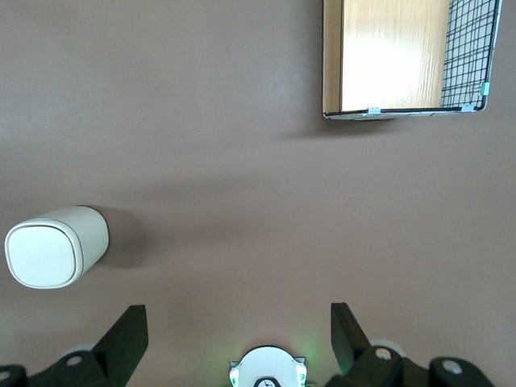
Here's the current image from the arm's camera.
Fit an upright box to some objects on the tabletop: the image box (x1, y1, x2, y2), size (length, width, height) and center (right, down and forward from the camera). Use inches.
1. white cylindrical container: [5, 206, 109, 289], [5.2, 5.1, 5.5], [-15.3, 3.7, 24.7] in

